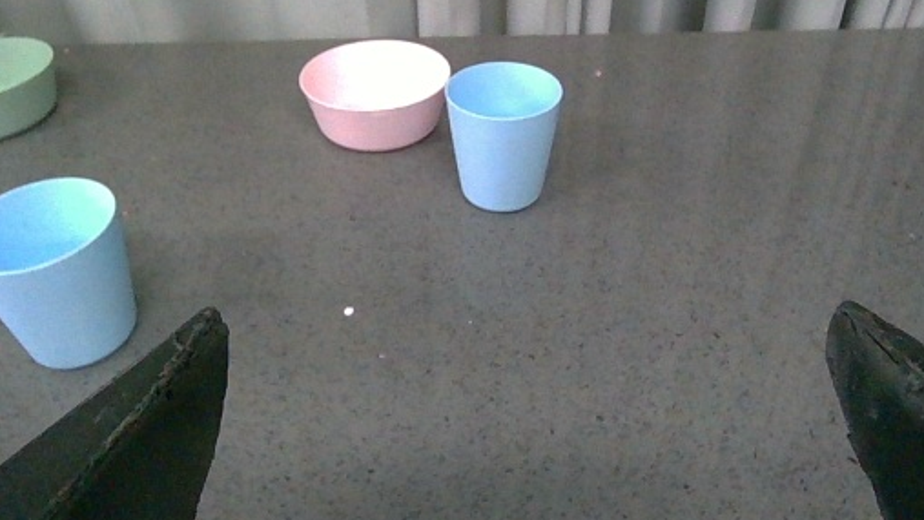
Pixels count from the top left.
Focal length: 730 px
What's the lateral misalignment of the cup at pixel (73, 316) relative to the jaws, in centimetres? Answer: left by 21 cm
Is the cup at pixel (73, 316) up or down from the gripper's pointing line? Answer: down
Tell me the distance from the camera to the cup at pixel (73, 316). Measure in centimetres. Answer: 37 cm
